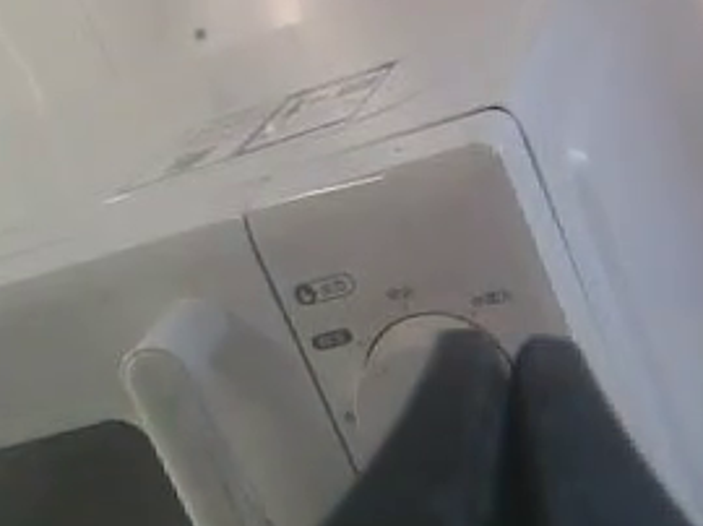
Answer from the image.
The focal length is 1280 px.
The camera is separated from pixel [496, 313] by 374 mm.
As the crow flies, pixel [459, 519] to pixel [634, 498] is 12 mm.
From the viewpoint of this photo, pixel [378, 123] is 418 mm away.
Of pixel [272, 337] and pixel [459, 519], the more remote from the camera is pixel [272, 337].
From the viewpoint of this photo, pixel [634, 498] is 88 mm away.
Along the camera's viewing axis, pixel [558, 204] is 394 mm out.
